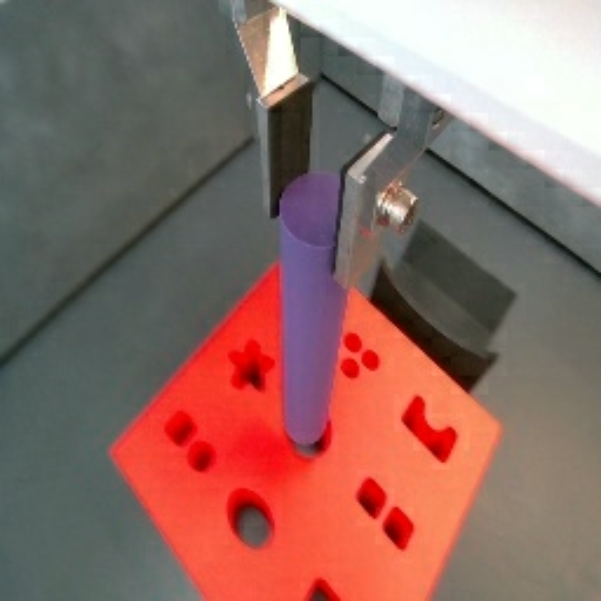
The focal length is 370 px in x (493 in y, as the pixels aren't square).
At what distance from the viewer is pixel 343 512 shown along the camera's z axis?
0.899ft

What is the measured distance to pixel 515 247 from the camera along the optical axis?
457 mm

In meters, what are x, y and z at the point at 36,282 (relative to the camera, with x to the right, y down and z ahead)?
(-0.266, -0.016, 0.376)

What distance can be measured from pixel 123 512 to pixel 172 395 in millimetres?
90

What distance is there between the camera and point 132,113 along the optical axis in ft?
1.372

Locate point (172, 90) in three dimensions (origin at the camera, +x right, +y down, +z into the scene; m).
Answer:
(-0.147, -0.194, 0.444)

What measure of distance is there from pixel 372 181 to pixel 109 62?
15.64 inches

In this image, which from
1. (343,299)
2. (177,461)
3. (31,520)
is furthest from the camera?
(31,520)

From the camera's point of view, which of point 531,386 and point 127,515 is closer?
point 127,515

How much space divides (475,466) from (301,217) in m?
0.234

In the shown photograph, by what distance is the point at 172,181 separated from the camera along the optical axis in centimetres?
45.7

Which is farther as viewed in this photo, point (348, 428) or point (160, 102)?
point (160, 102)

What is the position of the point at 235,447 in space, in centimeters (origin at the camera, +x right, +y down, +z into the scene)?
(-4.6, 8.6, 29.2)

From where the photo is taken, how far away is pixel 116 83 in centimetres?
40.4

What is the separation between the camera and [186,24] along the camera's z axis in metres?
0.445

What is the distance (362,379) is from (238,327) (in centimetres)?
11.7

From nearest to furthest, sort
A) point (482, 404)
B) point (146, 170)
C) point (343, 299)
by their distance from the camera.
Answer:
point (343, 299)
point (482, 404)
point (146, 170)

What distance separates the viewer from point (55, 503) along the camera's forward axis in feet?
1.031

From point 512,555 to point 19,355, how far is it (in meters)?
0.485

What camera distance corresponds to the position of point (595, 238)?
1.410ft

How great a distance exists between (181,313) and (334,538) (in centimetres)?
23.4

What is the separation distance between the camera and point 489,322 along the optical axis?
40.0 centimetres
